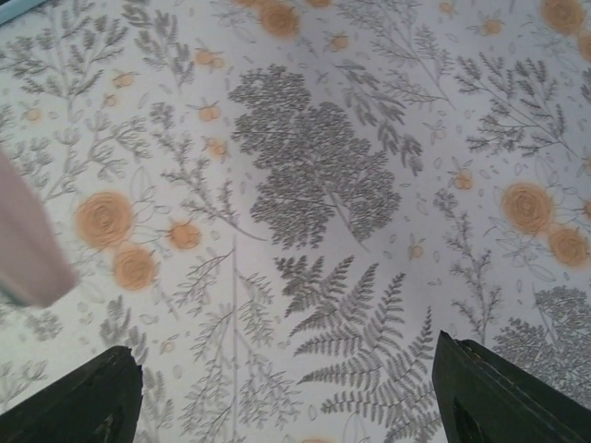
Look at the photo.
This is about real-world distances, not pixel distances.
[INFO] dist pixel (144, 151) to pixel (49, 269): 202mm.
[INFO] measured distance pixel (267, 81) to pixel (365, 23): 97mm.
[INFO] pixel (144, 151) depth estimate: 281mm.
